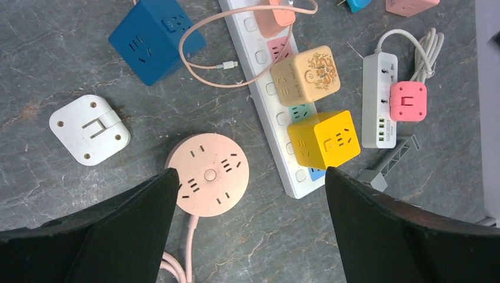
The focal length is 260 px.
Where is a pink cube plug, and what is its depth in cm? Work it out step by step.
Position in the image: (408, 91)
Endpoints: (408, 81), (408, 121)
Size in pixels = 121 - 81 = 40 px
Real size ≈ 6.4 cm
Depth = focal length * real size / size in pixels = 260 * 6.4 / 40 = 41.6 cm
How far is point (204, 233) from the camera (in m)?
0.332
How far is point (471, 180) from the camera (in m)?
0.587
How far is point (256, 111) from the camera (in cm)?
35.8
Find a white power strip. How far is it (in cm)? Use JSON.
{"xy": [302, 179], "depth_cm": 35.6}
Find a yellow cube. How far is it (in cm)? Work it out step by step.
Position in the image: (325, 144)
Endpoints: (294, 150), (355, 131)
Size in pixels = sqrt((355 - 294)^2 + (150 - 131)^2) = 64 px
Real size ≈ 7.9 cm
Depth = focal length * real size / size in pixels = 260 * 7.9 / 64 = 32.1 cm
